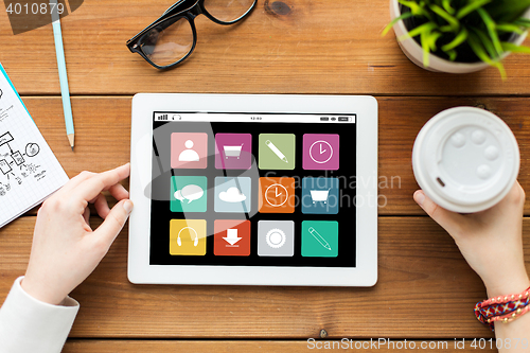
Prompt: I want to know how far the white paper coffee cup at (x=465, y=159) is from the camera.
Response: 13.0 in

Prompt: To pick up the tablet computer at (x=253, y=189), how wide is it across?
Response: 7.2 in

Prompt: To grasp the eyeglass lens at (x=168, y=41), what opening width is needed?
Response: 2.1 in

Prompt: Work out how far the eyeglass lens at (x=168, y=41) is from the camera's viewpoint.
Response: 15.4 in

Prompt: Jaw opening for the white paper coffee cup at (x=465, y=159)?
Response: 3.5 in

